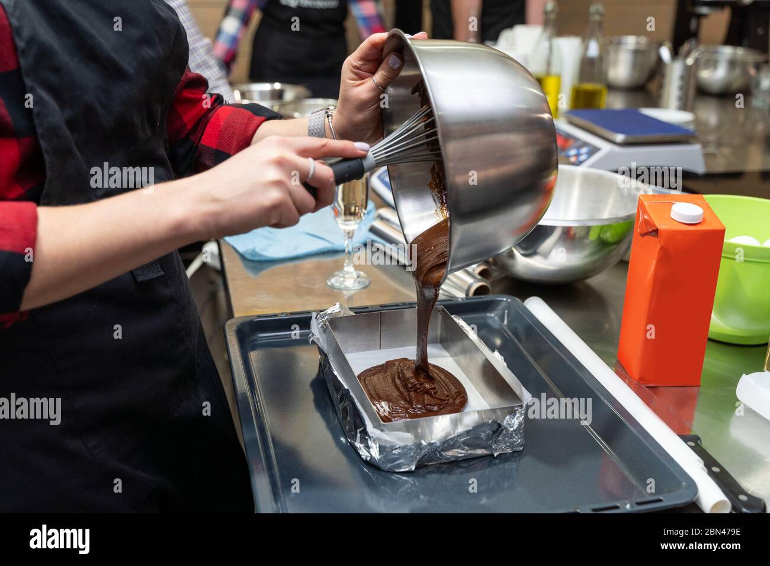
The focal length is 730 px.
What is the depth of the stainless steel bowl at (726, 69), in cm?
307.4
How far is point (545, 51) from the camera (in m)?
2.51
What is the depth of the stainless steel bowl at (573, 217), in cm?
138.4
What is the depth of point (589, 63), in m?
2.67
